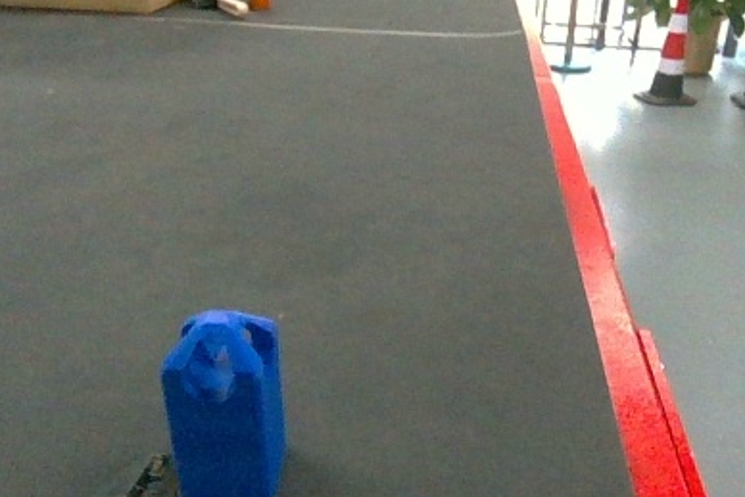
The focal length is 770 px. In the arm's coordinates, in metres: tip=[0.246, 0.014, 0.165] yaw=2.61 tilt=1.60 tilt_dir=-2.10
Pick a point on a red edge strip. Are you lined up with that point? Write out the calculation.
Red edge strip: at (626, 350)
Where the gripper would land if it went straight down: below the image
Error right in the image ≈ 0.136 m
Error up in the image ≈ 0.362 m
Image right, in the arm's axes = (cos(yaw), sin(yaw)) = (cos(2.61), sin(2.61)) = (-0.862, 0.507)
Image up, in the arm's axes = (-sin(yaw), cos(yaw)) = (-0.507, -0.862)
Move = error right * image right + error up * image up = 0.136 * (-0.862, 0.507) + 0.362 * (-0.507, -0.862) = (-0.301, -0.243) m
New position = tip + move = (0.246, 0.014) + (-0.301, -0.243) = (-0.055, -0.229) m
Distance to move = sqrt((-0.301)^2 + (-0.243)^2) = 0.387 m
Lined up (within 0.02 m)? 0.387 >= 0.02, so no
